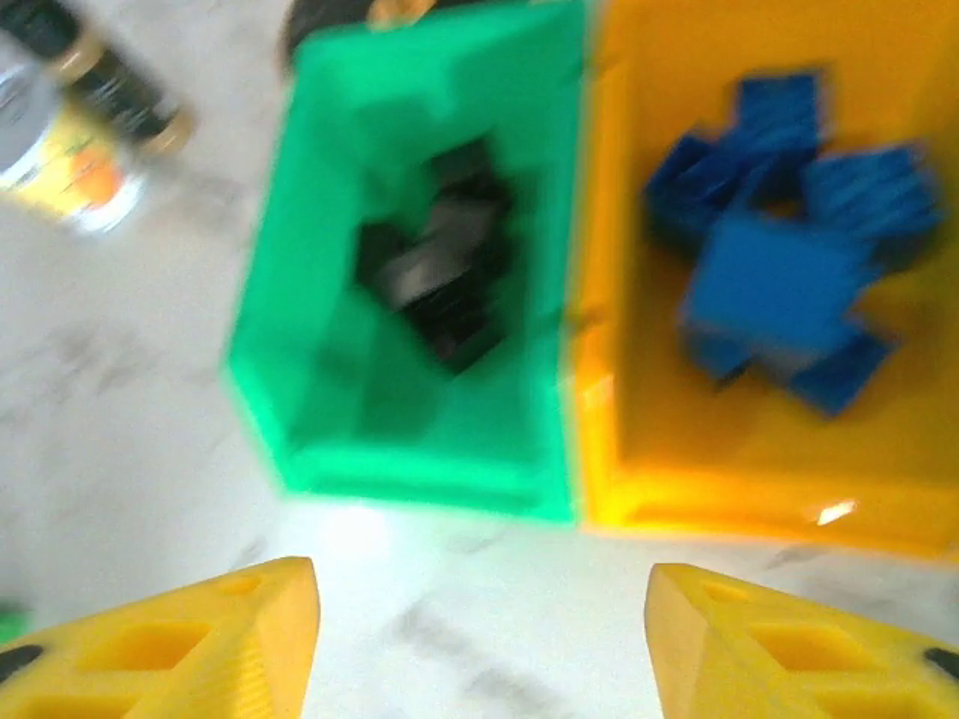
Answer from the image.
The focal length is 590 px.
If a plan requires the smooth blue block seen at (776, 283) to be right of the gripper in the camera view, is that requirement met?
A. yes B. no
A

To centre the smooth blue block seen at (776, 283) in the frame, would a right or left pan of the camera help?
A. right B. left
A

